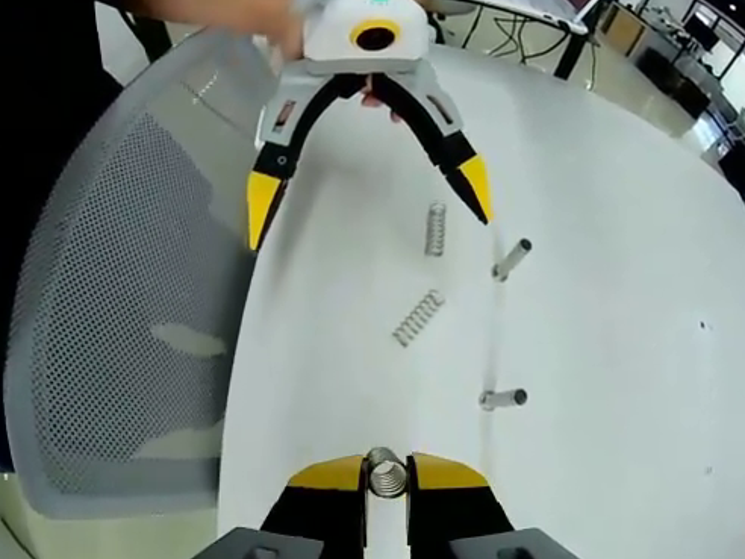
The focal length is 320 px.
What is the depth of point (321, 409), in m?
0.238
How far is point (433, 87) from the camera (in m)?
0.181
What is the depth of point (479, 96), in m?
0.369
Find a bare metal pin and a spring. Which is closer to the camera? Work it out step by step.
Bare metal pin: at (523, 246), depth: about 22.5 cm
Spring: at (432, 300), depth: about 26.7 cm
Depths: 22.5 < 26.7
Answer: bare metal pin
